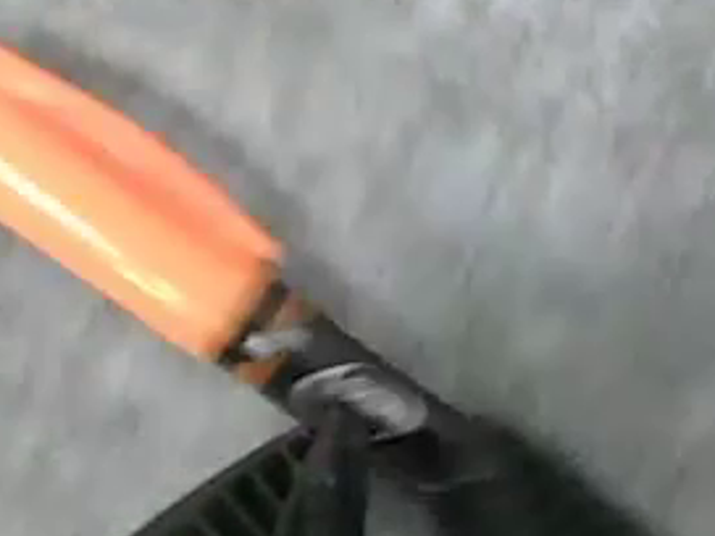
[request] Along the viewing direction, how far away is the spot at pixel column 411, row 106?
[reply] 15.3 cm
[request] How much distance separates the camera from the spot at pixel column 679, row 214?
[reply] 15.4 cm
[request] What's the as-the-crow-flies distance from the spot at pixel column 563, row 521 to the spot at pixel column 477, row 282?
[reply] 4.7 cm
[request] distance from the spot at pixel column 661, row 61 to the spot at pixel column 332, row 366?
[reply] 6.1 cm
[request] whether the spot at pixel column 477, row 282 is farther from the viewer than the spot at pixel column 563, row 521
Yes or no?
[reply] yes
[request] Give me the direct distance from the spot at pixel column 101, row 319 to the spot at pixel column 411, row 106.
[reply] 4.7 cm
